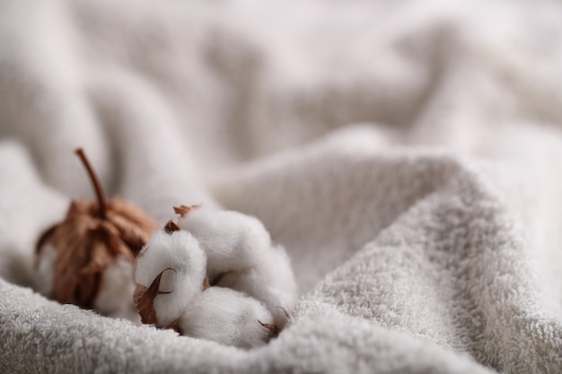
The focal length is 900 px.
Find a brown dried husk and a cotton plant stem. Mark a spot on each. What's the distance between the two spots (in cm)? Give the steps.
Brown dried husk: at (93, 246), depth ≈ 31.0 cm
Cotton plant stem: at (94, 183), depth ≈ 31.5 cm
Offset across the image ≈ 2.2 cm
Depth offset = 31.5 − 31.0 = 0.5 cm
Total distance = √(offset across the image² + depth offset²) = √(2.2² + 0.5²) = 2.3 cm
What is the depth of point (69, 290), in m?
0.31
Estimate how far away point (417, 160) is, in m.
0.34
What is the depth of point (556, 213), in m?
0.36
